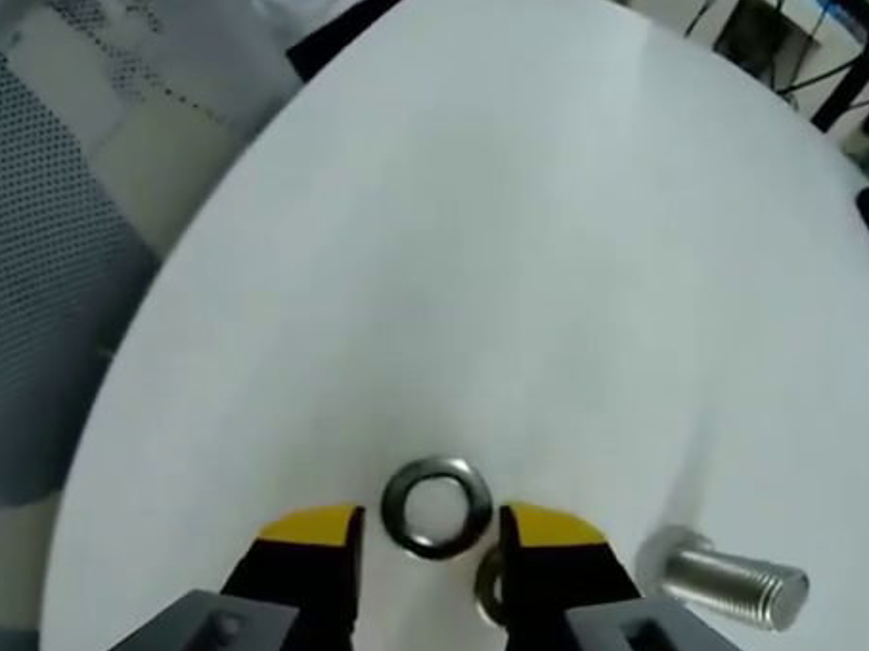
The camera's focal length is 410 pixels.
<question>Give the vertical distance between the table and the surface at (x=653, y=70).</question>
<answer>About 0 mm.</answer>
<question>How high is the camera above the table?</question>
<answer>About 136 mm.</answer>
